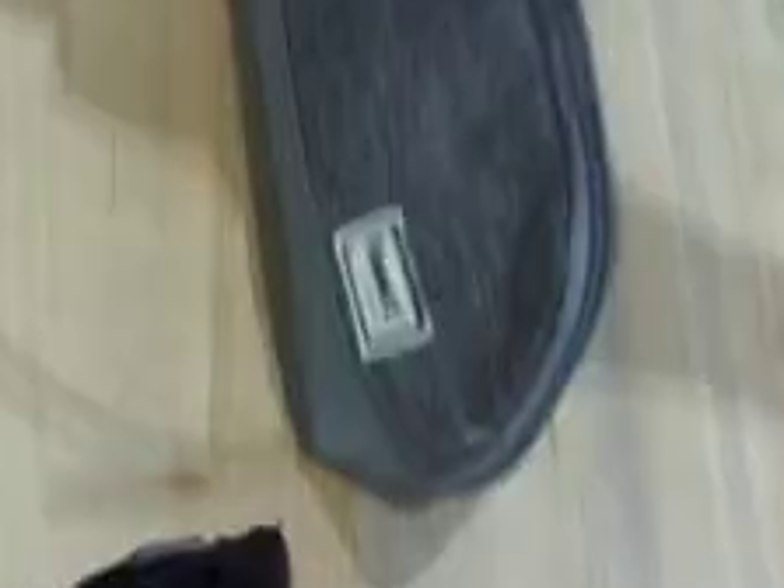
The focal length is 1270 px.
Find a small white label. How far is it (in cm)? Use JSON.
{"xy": [393, 327], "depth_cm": 33.9}
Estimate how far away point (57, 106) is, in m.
0.367
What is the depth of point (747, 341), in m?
0.469
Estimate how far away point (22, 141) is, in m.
0.358
